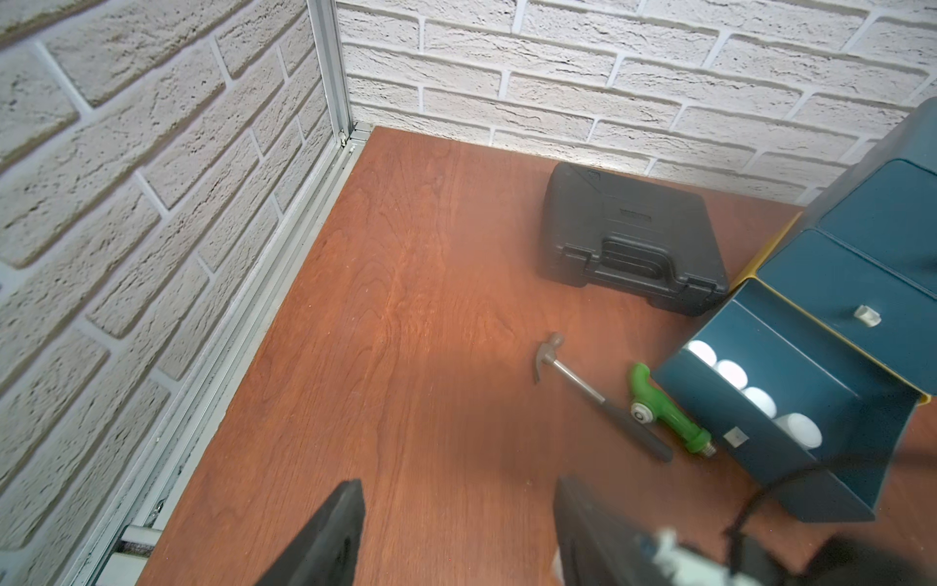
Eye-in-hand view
Question: Let me know the depth of the green toy drill at x=658, y=406. No need to be exact.
Answer: Its depth is about 36 cm.

Question: Where's the green toy drill at x=658, y=406 relative to the claw, left or right?
Answer: The answer is right.

